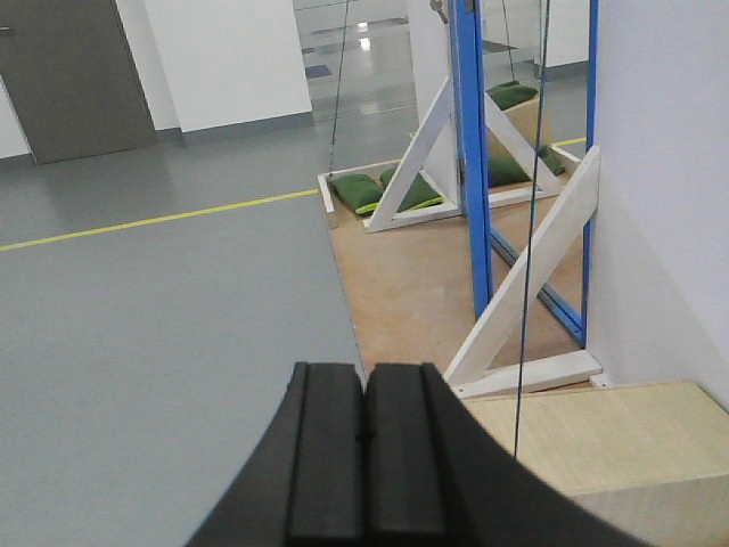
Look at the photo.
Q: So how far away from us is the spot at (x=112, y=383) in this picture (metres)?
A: 1.692 m
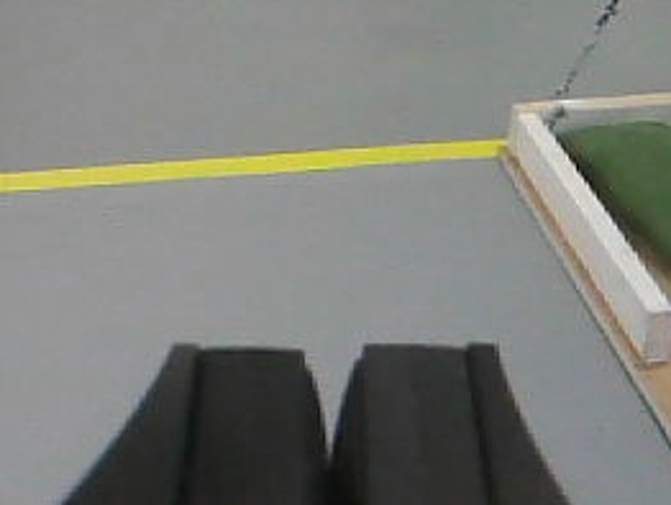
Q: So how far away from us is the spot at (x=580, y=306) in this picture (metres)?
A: 1.621 m
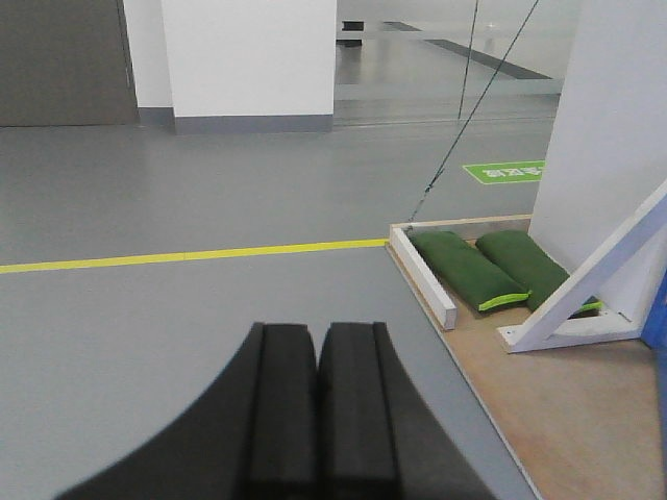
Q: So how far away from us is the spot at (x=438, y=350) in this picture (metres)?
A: 1.425 m
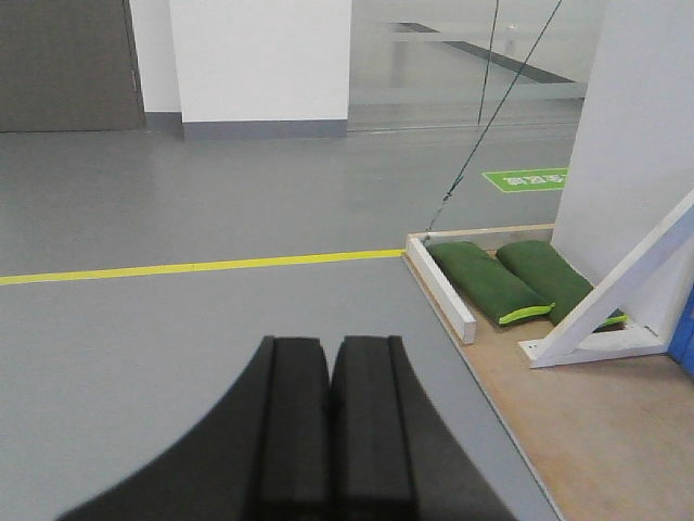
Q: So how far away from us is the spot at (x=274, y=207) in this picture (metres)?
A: 2.303 m
